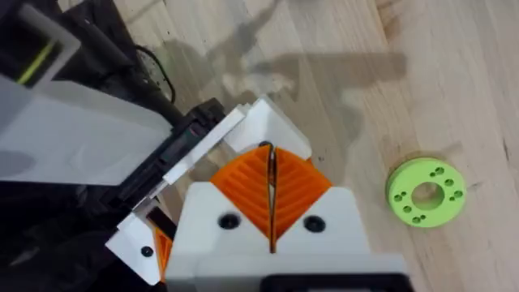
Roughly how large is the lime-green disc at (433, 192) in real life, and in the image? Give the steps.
True size ≈ 8.7 cm
Opposite edges: (386, 192), (465, 192)
Size in the image = 465 - 386 = 79 px
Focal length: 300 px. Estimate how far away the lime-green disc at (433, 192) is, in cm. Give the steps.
Depth = focal length · true size / size in the image = 300 · 8.7 / 79 = 33.0 cm
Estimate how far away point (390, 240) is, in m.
0.39
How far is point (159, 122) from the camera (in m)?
0.19
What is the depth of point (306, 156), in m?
0.20
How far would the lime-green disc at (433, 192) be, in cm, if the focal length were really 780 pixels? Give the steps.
Depth = focal length · true size / size in the image = 780 · 8.7 / 79 = 85.9 cm
